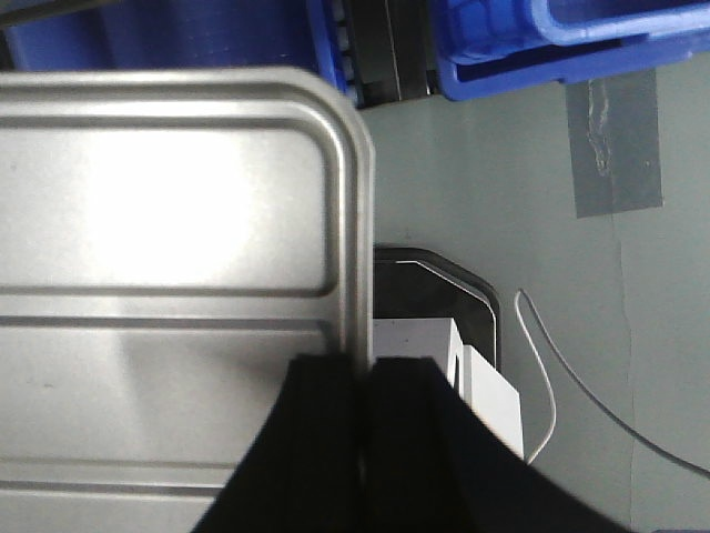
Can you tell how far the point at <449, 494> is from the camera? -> Estimated at 7.6 centimetres.
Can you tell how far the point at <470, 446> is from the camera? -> Estimated at 8.4 centimetres.
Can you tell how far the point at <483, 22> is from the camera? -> Estimated at 41.5 centimetres.
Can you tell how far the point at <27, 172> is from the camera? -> Estimated at 12.2 centimetres.
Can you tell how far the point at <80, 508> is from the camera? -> Estimated at 14.5 centimetres.
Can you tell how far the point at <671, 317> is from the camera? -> Estimated at 96.9 centimetres.
